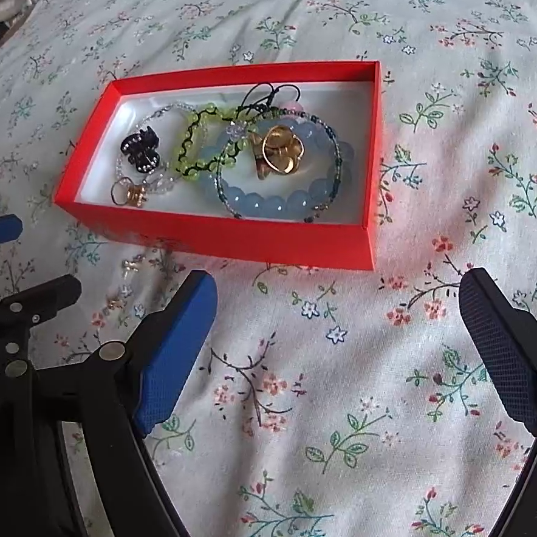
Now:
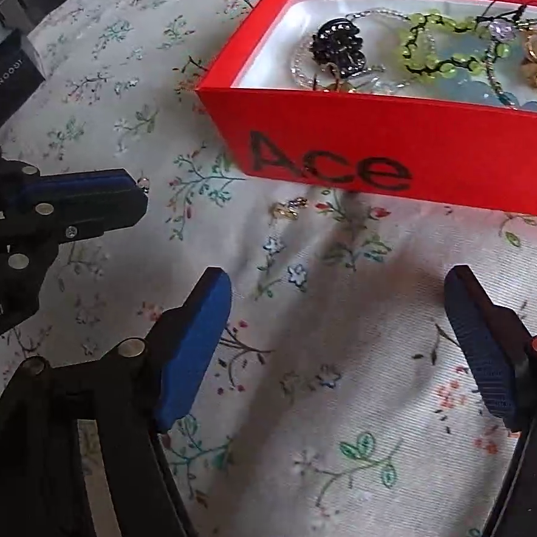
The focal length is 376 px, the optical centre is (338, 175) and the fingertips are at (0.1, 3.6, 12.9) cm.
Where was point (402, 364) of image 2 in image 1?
[193, 372]
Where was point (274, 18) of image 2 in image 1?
[107, 122]
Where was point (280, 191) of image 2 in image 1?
[128, 251]
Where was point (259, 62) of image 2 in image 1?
[97, 163]
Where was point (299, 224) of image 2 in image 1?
[139, 275]
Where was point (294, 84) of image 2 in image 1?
[115, 184]
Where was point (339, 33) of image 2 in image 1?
[136, 143]
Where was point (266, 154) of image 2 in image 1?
[109, 231]
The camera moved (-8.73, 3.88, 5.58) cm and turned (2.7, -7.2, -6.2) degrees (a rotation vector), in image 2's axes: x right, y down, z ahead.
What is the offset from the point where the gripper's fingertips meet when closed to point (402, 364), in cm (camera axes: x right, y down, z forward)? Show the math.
Same point in image 1: (193, 372)
Lens distortion: too large to triangulate
Estimated depth ≈ 11.3 cm
Right of the camera ≈ 2.1 cm
Down from the camera ≈ 6.3 cm
Offset = (right, down, depth) − fingertips = (2.1, 6.3, 11.3) − (0.1, 3.6, 12.9) = (2.0, 2.7, -1.6) cm
Between the fingers? no
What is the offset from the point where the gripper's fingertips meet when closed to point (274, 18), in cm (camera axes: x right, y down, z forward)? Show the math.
Same point in image 1: (107, 122)
Lens distortion: large, but it has little effect on this depth
Without the rotation = (107, 122) rotated by (-2.7, 7.2, 6.2) degrees = (174, 122)
Shift in y = 122 − 18 = 104 px
Pixels from centre = 122 − 175 = -53 px
Depth = (focal length × move down − pixels from centre × move ahead) ÷ shift = (376 × 3.88 − (-53) × 5.58) ÷ 104 = (1458.88 − (-295.74)) ÷ 104 = 1754.62 ÷ 104 = 16.9 cm
Right of the camera ≈ -3.1 cm
Down from the camera ≈ -7.6 cm
Offset = (right, down, depth) − fingertips = (-3.1, -7.6, 16.9) − (0.1, 3.6, 12.9) = (-3.2, -11.2, 4.0) cm
Between the fingers? no
